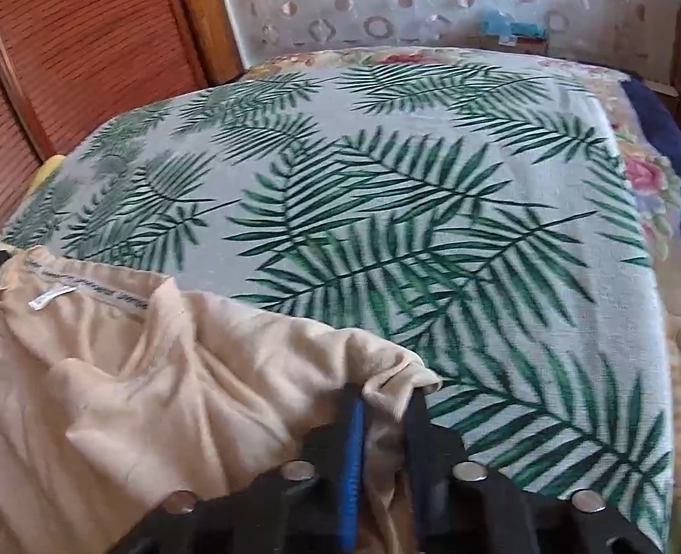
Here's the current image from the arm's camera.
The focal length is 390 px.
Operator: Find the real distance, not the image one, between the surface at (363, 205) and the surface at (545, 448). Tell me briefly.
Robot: Just about 6.1 inches.
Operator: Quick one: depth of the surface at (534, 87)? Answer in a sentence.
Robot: It's 11.4 inches away.
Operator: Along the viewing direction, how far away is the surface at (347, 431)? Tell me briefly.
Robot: Approximately 3.7 inches.
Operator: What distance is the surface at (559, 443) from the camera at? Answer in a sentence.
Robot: I'd say 4.4 inches.
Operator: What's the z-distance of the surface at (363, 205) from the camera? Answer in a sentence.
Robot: It's roughly 8.5 inches from the lens.
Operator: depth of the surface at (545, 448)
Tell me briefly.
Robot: 4.4 inches, roughly.
